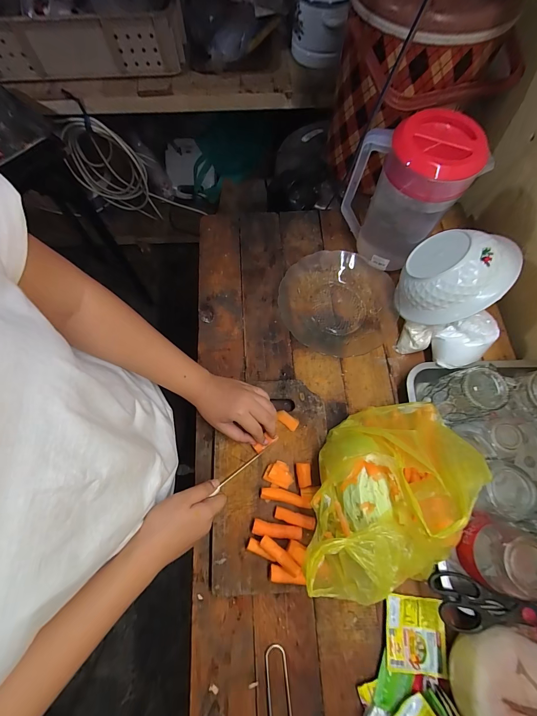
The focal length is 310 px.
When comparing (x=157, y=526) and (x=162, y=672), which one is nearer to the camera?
(x=157, y=526)

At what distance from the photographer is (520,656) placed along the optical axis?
1.202ft

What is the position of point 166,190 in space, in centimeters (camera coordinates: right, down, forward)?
(-42.7, -69.9, 128.9)

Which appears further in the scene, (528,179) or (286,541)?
(528,179)

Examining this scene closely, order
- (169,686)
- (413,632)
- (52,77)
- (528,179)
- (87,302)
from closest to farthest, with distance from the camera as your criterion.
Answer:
(87,302)
(413,632)
(528,179)
(52,77)
(169,686)

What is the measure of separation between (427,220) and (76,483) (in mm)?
593

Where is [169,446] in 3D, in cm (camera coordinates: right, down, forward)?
(-12.8, 11.5, 40.0)

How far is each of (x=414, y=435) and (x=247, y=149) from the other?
1211 mm

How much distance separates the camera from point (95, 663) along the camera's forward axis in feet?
3.230

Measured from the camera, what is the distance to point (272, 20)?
0.840 m

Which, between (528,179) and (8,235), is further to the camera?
(528,179)

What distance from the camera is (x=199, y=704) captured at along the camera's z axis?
0.396 m

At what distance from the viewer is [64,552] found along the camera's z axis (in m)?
0.210

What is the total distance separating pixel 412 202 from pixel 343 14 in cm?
71.8

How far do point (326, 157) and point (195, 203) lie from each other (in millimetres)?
755

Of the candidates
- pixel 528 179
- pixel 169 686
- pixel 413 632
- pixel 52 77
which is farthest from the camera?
pixel 169 686

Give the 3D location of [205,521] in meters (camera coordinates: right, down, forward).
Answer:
(-0.080, 0.206, 0.388)

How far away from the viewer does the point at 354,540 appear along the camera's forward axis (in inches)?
13.63

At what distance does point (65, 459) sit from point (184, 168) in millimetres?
1484

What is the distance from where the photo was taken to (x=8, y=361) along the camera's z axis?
0.177 meters

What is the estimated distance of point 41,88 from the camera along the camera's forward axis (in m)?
0.834

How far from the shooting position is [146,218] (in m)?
1.250

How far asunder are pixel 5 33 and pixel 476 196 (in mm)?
1190
